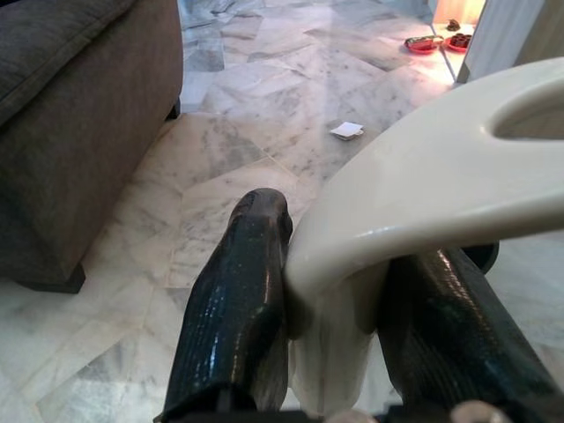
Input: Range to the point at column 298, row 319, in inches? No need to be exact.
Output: 3 in
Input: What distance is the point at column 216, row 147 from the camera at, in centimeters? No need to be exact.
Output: 125 cm
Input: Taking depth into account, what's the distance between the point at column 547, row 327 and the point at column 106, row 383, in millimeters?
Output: 980 mm
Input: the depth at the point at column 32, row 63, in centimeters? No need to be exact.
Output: 61 cm
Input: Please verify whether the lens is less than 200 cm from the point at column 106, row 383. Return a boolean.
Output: true
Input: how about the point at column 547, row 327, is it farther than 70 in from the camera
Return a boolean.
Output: false
